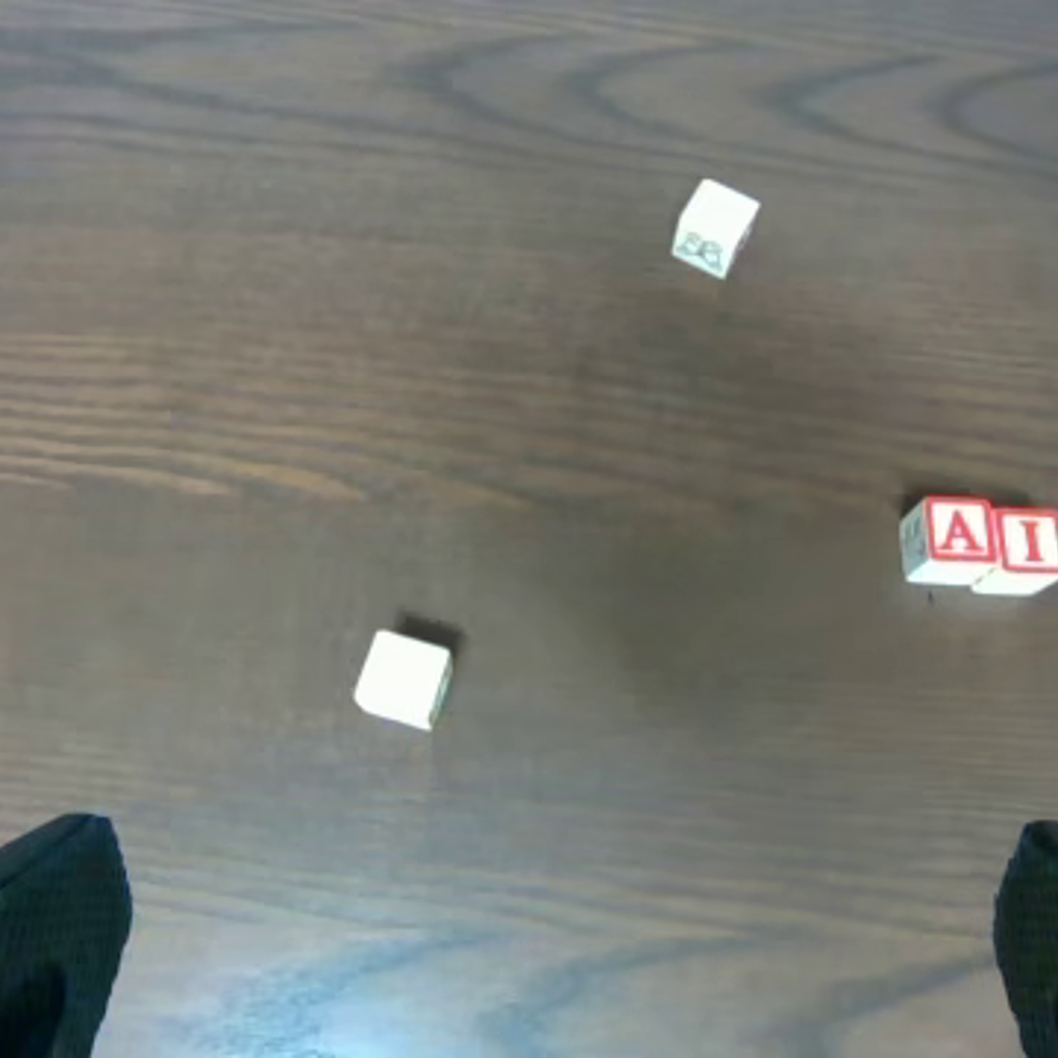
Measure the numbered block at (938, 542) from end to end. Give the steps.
True size ≈ 3.9 cm
Endpoints: (900, 542), (994, 542)
Apparent size = 994 − 900 = 94 px
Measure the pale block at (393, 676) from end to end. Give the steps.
True size ≈ 3.3 cm
Endpoints: (366, 667), (444, 693)
Apparent size = √((444 − 366)² + (693 − 667)²) = 82 px
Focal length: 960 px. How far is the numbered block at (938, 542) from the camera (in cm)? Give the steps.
Depth = focal length × true size ÷ apparent size = 960 × 3.9 ÷ 94 = 39.8 cm
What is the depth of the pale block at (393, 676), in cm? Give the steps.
Depth = focal length × true size ÷ apparent size = 960 × 3.3 ÷ 82 = 38.6 cm
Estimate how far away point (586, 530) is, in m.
0.44
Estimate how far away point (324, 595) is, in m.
0.42
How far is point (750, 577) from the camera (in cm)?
43.2
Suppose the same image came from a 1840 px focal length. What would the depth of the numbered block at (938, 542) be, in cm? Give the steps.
Depth = focal length × true size ÷ apparent size = 1840 × 3.9 ÷ 94 = 76.3 cm
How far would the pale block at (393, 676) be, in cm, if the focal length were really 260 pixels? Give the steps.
Depth = focal length × true size ÷ apparent size = 260 × 3.3 ÷ 82 = 10.5 cm
